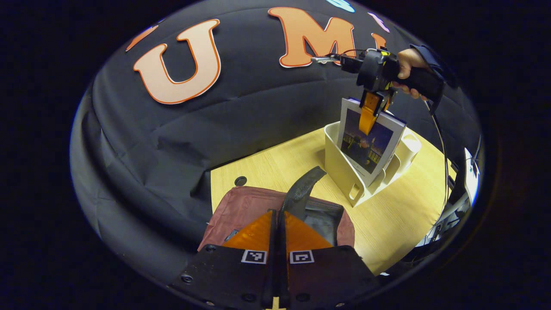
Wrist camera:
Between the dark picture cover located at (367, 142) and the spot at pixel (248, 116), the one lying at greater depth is the spot at pixel (248, 116).
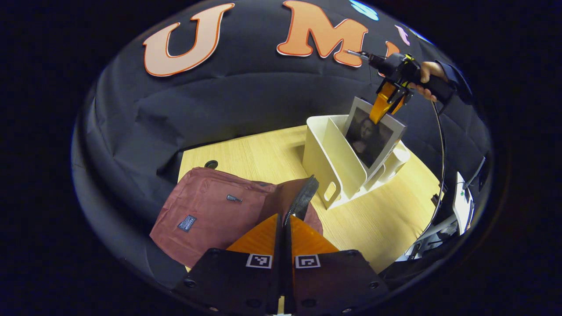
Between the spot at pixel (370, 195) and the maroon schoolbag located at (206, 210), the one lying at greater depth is the spot at pixel (370, 195).
